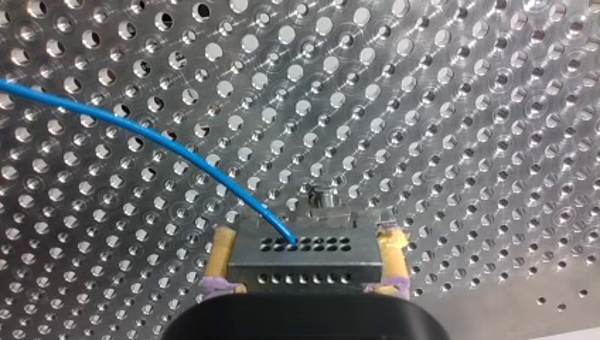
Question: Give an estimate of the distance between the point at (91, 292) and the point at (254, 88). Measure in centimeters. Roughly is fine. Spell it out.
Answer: Eighteen centimetres

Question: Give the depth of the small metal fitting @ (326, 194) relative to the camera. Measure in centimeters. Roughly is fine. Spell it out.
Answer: Twenty-five centimetres

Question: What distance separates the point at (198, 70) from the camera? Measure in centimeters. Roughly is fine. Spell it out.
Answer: Twenty-three centimetres

